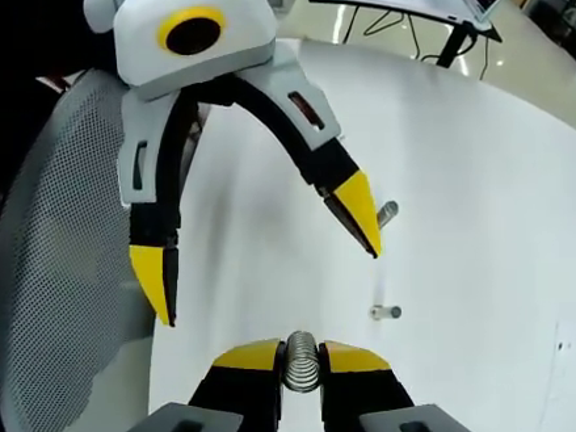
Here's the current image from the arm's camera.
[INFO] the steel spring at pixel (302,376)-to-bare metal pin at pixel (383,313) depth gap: 14.3 centimetres
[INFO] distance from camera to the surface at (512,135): 36.1 centimetres
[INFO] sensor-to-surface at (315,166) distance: 14.0 centimetres
